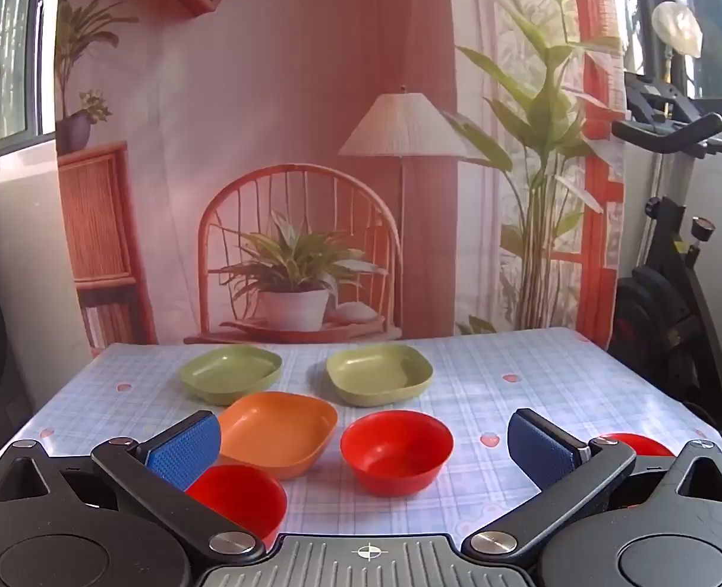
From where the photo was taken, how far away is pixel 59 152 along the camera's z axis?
78.3cm

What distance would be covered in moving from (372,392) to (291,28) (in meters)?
0.67

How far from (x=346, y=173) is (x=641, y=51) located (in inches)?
48.00

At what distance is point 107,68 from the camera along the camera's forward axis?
0.73 m

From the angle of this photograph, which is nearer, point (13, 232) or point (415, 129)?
point (415, 129)

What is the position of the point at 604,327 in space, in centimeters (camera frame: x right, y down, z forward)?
(57.0, 7.5, 92.8)

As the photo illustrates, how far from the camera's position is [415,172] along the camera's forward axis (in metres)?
0.83

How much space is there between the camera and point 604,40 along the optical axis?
0.73 meters

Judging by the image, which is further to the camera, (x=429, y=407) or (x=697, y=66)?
(x=697, y=66)

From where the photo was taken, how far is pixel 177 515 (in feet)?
0.20

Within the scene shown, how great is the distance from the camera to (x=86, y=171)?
79.8 centimetres

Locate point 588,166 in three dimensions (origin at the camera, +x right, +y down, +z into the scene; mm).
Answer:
(478, -270, 823)

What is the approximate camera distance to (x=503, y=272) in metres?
0.90

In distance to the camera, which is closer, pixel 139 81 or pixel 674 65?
pixel 139 81

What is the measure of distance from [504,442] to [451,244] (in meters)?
0.47

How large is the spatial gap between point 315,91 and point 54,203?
1.01 metres

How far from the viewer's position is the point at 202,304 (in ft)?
2.97

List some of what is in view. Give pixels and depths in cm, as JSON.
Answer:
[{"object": "printed backdrop", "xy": [289, 130], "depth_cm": 79.4}]
